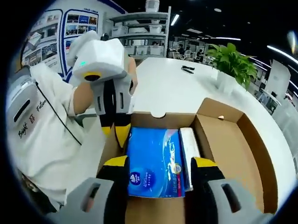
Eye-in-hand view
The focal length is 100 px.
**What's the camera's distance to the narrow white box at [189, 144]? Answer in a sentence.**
Its depth is about 6.3 inches.

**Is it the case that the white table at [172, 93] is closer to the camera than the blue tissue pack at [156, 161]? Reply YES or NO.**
NO.

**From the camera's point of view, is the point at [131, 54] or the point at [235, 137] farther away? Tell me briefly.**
Probably the point at [131, 54].

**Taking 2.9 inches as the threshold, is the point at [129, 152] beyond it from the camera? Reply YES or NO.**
YES.

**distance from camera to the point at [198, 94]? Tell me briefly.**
Depth: 18.3 inches.

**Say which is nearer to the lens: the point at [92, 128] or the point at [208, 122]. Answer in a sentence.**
The point at [208, 122] is closer.

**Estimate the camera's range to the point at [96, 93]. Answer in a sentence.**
It's 5.9 inches away.

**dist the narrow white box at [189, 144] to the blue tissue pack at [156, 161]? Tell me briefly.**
Somewhere around 2.6 inches.

